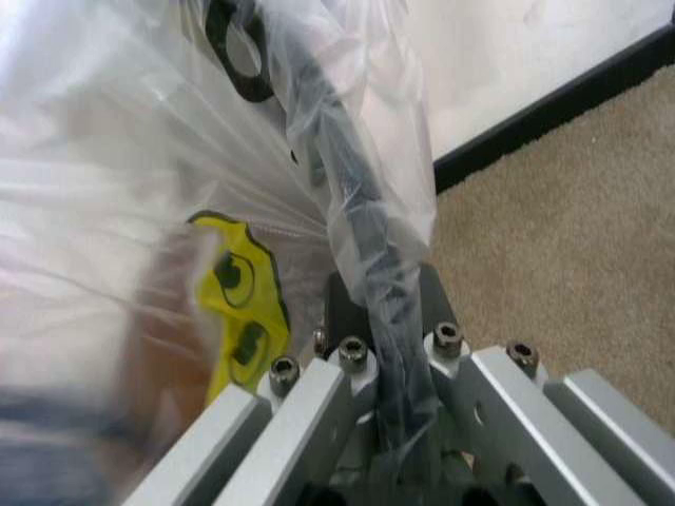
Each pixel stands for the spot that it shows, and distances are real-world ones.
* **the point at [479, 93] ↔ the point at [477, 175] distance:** 10 centimeters
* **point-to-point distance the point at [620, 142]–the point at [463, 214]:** 21 centimeters
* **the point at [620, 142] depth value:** 46 centimeters
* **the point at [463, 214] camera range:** 53 centimeters
